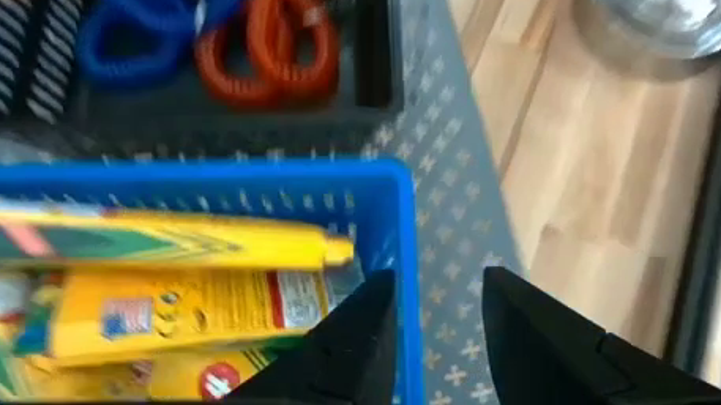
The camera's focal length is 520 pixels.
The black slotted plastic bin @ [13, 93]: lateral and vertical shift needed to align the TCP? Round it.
left: 16 cm / up: 3 cm
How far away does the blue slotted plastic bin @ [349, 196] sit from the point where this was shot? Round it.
17 cm
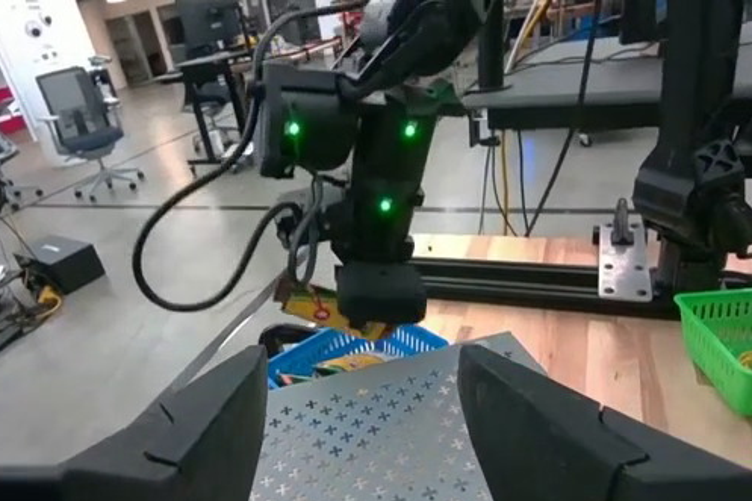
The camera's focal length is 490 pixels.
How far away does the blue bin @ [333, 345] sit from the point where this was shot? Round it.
52 cm
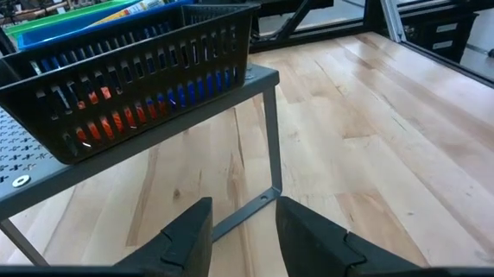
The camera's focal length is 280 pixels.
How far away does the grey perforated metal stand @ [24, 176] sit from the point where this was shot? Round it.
16 cm
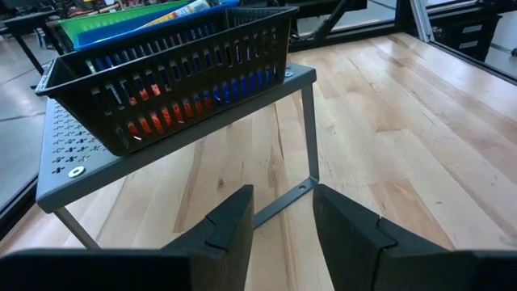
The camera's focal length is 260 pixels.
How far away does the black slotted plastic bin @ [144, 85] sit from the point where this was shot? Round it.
15 cm
